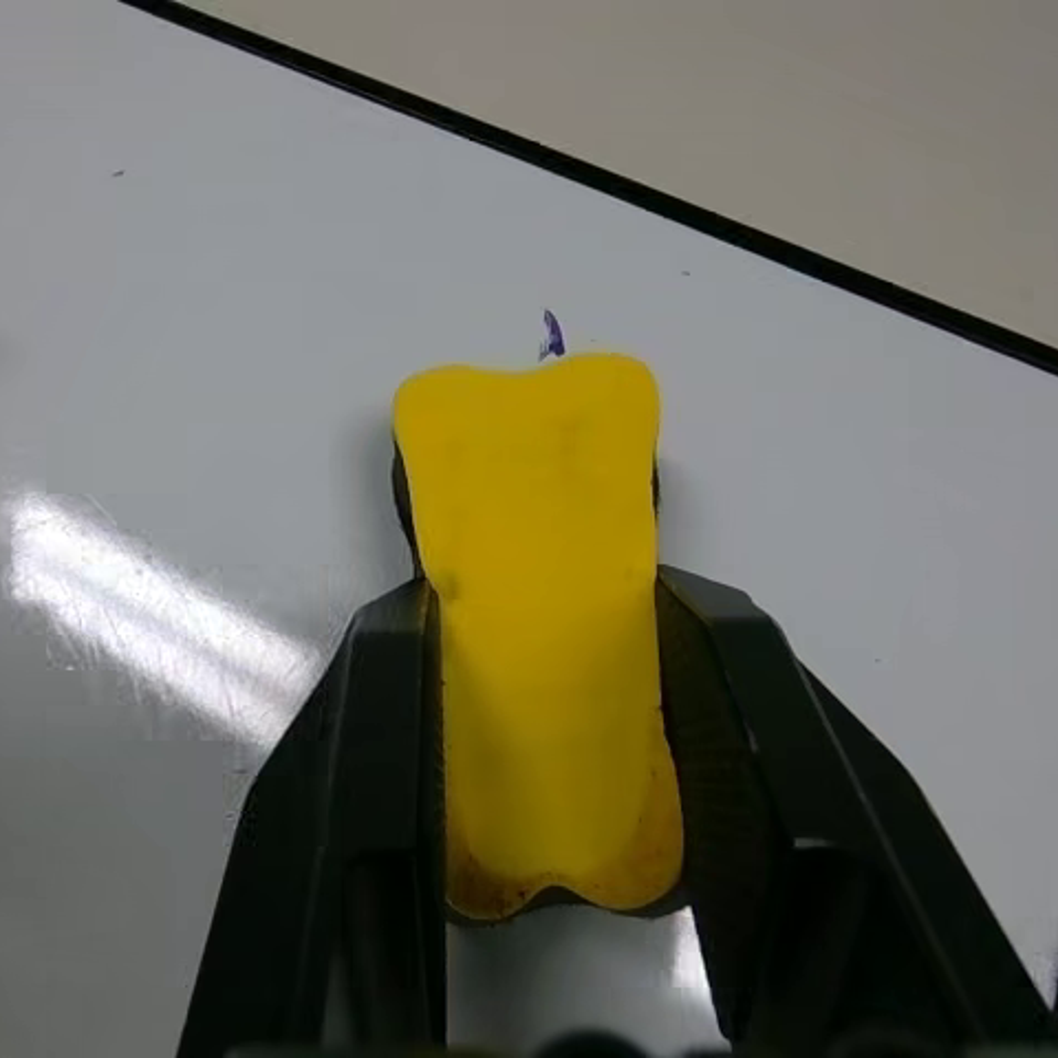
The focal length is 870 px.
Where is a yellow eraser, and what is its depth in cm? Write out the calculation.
Position in the image: (530, 463)
Edges: (523, 373), (563, 887)
Apparent size = √((563 − 523)² + (887 − 373)²) = 516 px
Physical size ≈ 6.0 cm
Distance = focal length × physical size / apparent size = 870 × 6.0 / 516 = 10.1 cm
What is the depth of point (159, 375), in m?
0.131
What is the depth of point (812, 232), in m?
0.142
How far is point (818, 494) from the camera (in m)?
0.123
